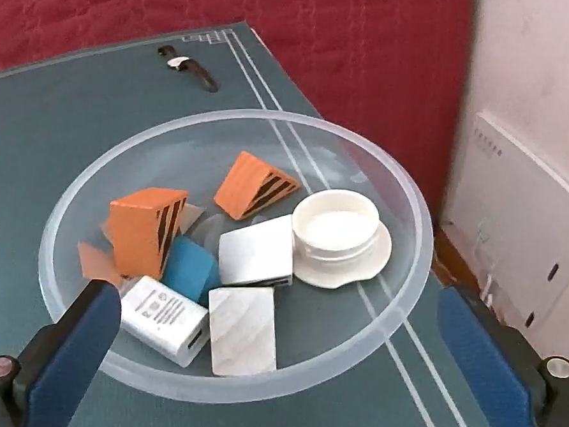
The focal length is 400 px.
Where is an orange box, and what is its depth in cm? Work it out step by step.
Location: (252, 184)
Edges: (240, 219), (271, 166)
Size in pixels = sqrt((271 - 240)**2 + (219 - 166)**2) = 61 px
Actual size ~ 4.0 cm
Depth = focal length * actual size / size in pixels = 400 * 4.0 / 61 = 26.2 cm
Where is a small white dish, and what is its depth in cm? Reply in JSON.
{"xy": [320, 274], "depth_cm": 21.2}
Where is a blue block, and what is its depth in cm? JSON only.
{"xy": [192, 271], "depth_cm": 20.1}
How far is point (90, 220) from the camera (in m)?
0.239
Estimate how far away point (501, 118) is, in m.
0.762
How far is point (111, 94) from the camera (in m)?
0.439
